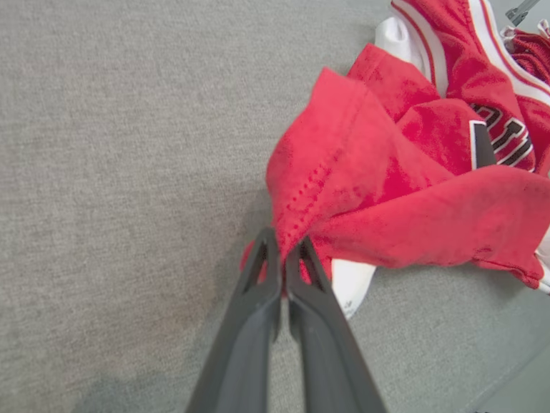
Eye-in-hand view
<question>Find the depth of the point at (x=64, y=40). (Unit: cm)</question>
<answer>About 19.5 cm</answer>
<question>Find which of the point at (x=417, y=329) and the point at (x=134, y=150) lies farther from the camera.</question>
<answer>The point at (x=417, y=329)</answer>
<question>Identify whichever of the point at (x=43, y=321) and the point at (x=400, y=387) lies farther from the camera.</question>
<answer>The point at (x=400, y=387)</answer>
